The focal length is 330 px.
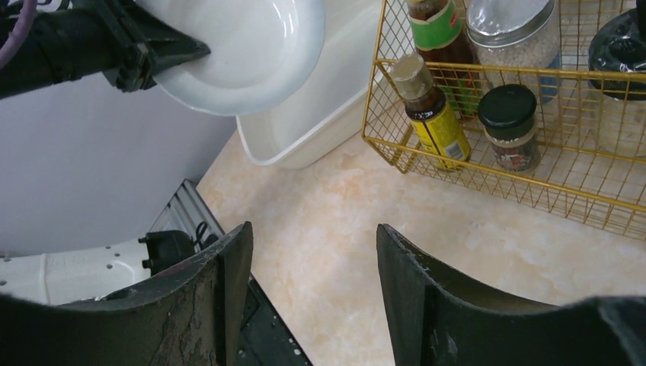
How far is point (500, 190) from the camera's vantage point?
36.9cm

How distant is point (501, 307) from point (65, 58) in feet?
1.197

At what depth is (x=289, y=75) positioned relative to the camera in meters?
0.365

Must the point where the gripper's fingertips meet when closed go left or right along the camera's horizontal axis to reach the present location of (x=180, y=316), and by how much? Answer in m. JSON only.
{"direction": "left", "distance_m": 0.027}

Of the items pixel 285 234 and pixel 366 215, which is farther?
pixel 285 234

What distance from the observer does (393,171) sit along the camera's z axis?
1.509 ft

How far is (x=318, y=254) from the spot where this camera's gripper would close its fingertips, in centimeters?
34.5

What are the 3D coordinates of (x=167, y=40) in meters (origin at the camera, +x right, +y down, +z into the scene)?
(-0.164, -0.151, 0.342)

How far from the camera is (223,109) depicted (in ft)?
1.165

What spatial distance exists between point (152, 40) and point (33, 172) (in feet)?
1.531

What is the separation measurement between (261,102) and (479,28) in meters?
0.219

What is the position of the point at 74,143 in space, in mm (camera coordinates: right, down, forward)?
(-469, -78, 613)

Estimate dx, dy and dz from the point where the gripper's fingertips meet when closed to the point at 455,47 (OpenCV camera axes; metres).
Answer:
(0.119, -0.140, 0.135)

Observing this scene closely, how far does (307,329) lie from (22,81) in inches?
15.88

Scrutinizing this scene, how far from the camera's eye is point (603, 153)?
11.43 inches

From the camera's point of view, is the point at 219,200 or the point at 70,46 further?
the point at 219,200

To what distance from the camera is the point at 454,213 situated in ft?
1.284

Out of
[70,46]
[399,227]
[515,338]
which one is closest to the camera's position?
[515,338]

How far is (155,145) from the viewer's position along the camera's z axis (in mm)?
701

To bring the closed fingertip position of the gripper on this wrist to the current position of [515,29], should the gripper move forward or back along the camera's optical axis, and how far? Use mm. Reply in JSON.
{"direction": "forward", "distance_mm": 80}

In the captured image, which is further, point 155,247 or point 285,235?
point 285,235

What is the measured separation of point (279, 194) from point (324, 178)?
9.5 centimetres

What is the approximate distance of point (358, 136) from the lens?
1.708ft

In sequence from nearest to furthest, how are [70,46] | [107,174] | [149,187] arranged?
[70,46]
[107,174]
[149,187]

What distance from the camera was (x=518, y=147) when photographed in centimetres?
27.9

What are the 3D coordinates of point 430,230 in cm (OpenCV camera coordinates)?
(13.1, 5.5, 40.0)

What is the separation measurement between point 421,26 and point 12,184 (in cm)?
72.6
